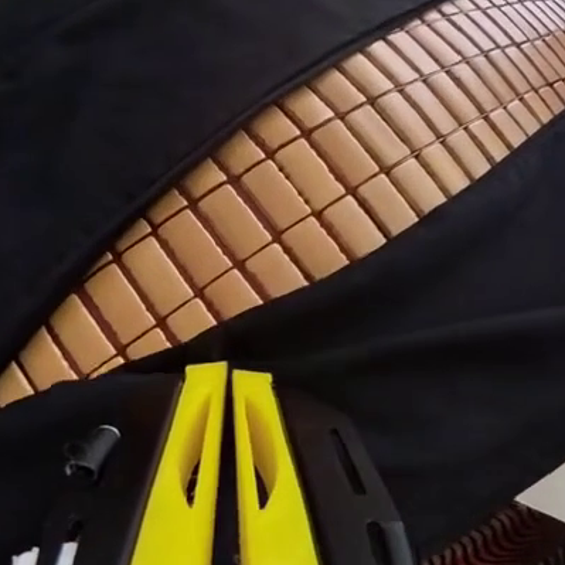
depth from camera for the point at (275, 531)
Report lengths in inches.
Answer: 2.6 inches
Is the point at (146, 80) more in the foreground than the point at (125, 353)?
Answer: No
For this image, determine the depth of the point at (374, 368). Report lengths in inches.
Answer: 7.1 inches
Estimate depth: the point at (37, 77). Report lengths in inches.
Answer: 7.6 inches
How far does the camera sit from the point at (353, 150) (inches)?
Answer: 8.3 inches
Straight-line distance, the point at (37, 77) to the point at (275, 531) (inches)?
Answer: 10.0 inches
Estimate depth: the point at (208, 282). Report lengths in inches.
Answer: 7.3 inches
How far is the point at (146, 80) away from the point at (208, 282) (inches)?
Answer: 4.7 inches
